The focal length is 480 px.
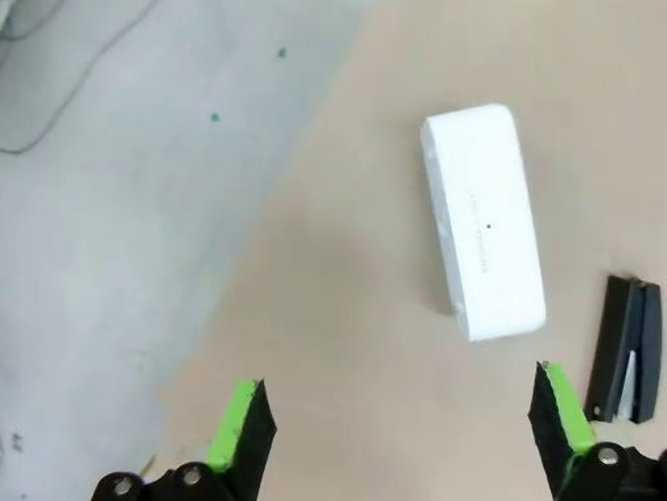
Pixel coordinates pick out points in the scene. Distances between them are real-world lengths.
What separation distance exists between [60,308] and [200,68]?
32.46 inches

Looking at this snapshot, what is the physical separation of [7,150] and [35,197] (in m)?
0.21

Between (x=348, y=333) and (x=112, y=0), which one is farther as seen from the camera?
(x=112, y=0)

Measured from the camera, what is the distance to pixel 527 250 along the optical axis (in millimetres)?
256

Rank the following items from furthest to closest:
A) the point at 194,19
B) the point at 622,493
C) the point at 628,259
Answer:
the point at 194,19, the point at 628,259, the point at 622,493

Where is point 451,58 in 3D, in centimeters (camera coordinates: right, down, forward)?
(8.3, -13.8, 31.9)

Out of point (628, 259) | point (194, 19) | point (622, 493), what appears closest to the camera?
point (622, 493)

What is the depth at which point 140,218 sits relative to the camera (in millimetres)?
1258

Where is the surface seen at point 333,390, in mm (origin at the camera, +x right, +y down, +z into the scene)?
(-1, 103, 343)

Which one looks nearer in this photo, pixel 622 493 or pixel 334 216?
pixel 622 493

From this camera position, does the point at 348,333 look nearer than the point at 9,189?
Yes

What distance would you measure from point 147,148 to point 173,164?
95 millimetres

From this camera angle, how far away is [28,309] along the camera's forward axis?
130.5 cm

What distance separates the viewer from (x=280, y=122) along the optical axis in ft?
3.99

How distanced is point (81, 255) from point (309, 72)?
83.7cm

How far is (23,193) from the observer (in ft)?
4.19

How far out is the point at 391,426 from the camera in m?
0.34

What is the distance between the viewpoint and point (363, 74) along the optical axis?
32.3cm

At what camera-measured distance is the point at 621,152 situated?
12.43 inches

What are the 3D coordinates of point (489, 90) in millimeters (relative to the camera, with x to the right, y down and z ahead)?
(111, -115, 319)

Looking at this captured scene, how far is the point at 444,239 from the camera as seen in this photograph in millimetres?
302

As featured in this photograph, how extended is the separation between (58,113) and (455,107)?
4.425 feet

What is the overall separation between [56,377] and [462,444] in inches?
55.51
